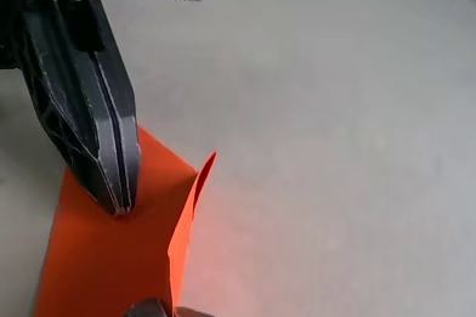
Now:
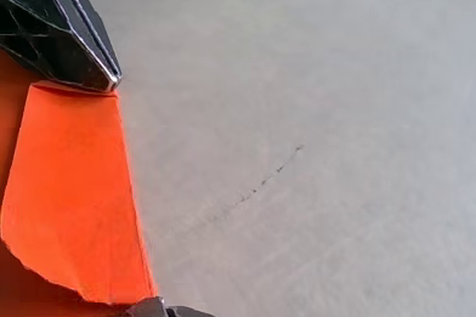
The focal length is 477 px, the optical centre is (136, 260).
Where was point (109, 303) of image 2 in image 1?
out of view
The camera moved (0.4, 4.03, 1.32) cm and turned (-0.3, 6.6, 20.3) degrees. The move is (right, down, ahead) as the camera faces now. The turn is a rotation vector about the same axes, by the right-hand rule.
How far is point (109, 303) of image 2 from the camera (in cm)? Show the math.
Match in image 1: out of view, so can't triangulate
Depth by eye: about 10.8 cm
